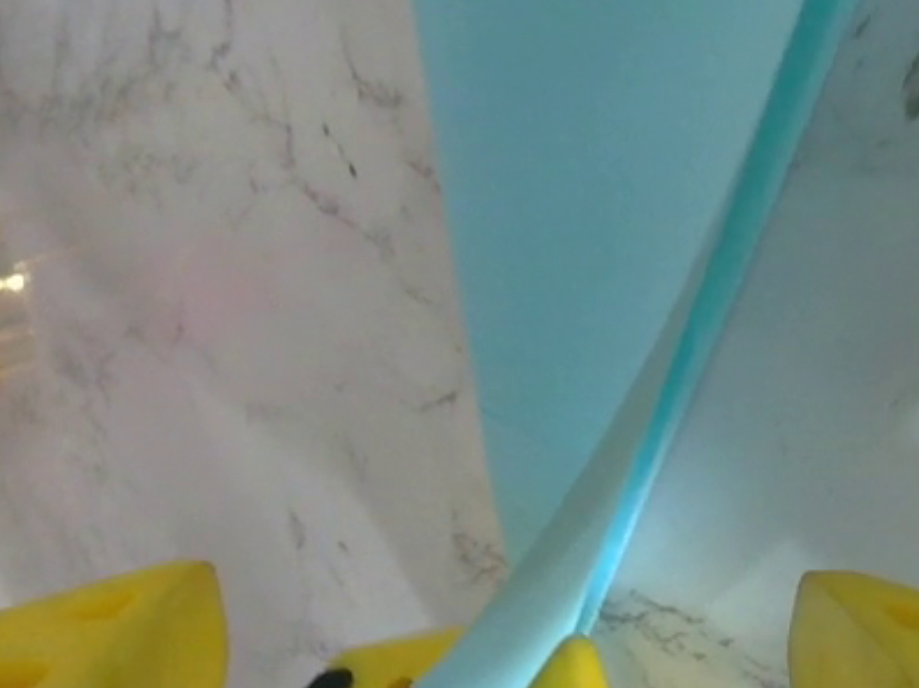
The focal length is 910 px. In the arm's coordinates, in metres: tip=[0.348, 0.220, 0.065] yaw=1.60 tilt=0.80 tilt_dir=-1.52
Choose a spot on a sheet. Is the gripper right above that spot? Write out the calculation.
Sheet: pixel (623, 163)
Going straight down, the gripper lands at: (783, 411)
Error right in the picture ≈ -0.029 m
Error up in the picture ≈ 0.029 m
Picture right, in the arm's axes = (cos(yaw), sin(yaw)) = (cos(1.60), sin(1.60)) = (-0.029, 1.000)
Picture up, in the arm's axes = (-sin(yaw), cos(yaw)) = (-1.000, -0.029)
Move = error right × picture right + error up × picture up = -0.029 × (-0.029, 1.000) + 0.029 × (-1.000, -0.029) = (-0.028, -0.030) m
New position = tip + move = (0.348, 0.220) + (-0.028, -0.030) = (0.320, 0.190) m
Length of the move = √((-0.028)² + (-0.030)²) = 0.041 m
Lined up (within 0.02 m)? 0.041 ≥ 0.02, so no
